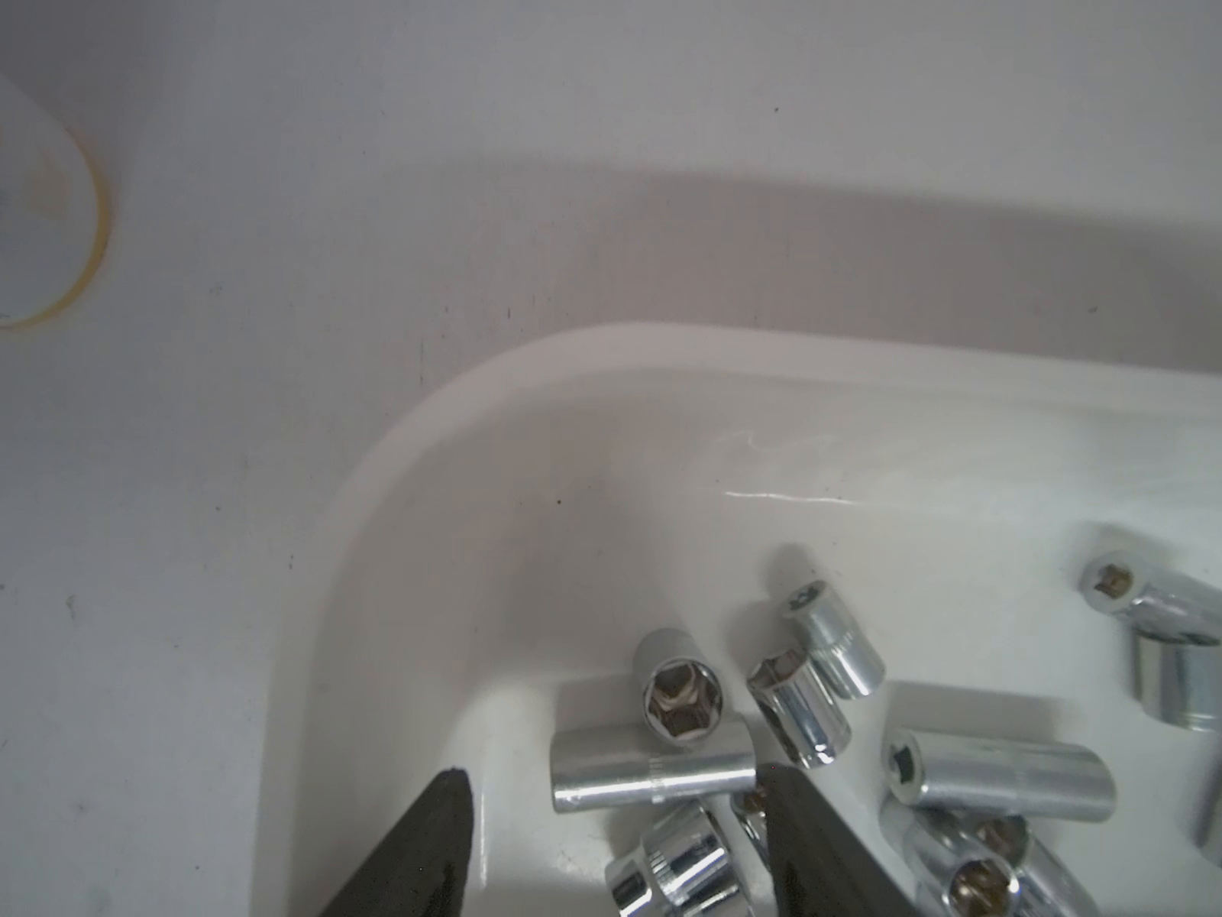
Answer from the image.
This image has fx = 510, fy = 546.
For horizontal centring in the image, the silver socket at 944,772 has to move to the left.
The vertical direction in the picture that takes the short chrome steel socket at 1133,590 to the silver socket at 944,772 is down.
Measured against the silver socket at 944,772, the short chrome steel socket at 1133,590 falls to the right in the image.
